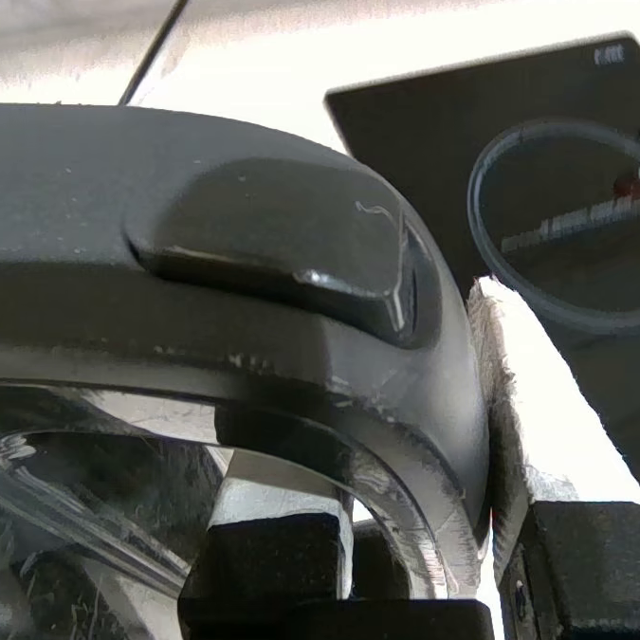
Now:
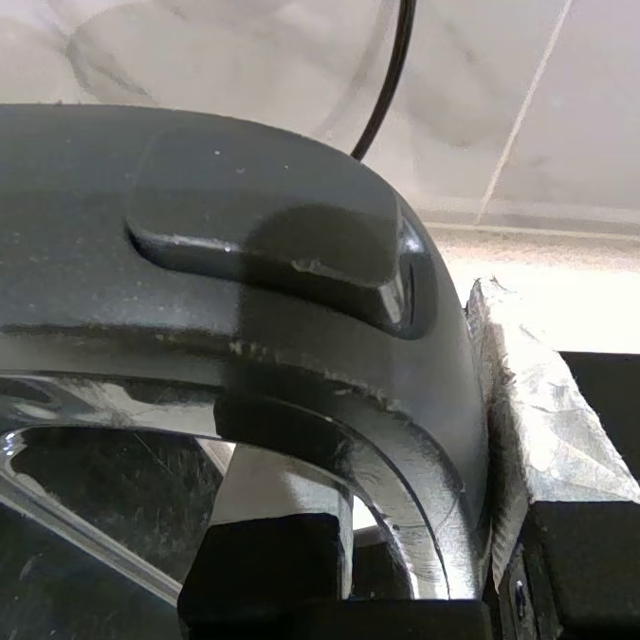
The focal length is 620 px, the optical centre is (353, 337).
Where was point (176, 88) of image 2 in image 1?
out of view
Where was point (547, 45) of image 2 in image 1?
out of view
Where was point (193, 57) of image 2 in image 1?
out of view
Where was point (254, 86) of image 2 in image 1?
out of view
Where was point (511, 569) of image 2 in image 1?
on the gripper
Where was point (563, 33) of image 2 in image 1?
out of view
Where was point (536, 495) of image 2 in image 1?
on the gripper
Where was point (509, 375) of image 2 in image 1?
on the gripper
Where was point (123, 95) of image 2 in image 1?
out of view
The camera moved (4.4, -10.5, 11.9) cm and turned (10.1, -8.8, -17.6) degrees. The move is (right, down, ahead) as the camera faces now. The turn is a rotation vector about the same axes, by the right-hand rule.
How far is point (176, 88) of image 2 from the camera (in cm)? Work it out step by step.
Same point in image 1: out of view, so can't triangulate
Estimated depth ≈ 30.6 cm
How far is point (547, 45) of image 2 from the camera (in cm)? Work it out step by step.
Same point in image 1: out of view, so can't triangulate
Estimated depth ≈ 29.5 cm
